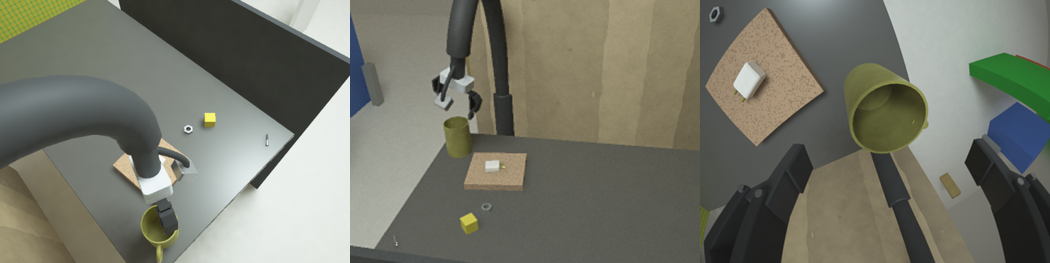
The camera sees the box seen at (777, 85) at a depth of 0.172 metres.
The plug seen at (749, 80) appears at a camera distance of 0.134 metres.
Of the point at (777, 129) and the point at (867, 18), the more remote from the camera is the point at (777, 129).
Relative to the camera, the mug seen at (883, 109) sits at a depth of 0.244 metres.
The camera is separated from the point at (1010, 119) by 1.513 metres.
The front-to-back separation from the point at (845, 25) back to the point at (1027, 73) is 0.510 metres.
